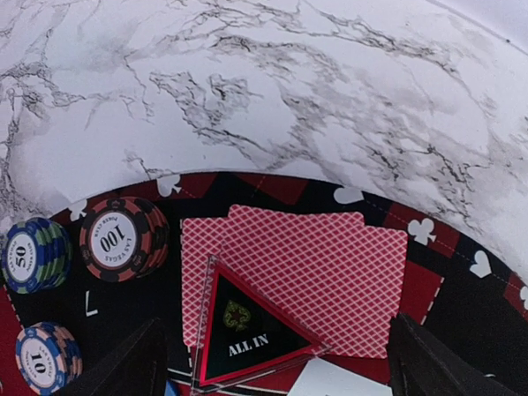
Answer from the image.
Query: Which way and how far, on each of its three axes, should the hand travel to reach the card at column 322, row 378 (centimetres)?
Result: 2.1cm to the right; 4.7cm down; 0.7cm forward
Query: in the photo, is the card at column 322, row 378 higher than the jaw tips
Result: no
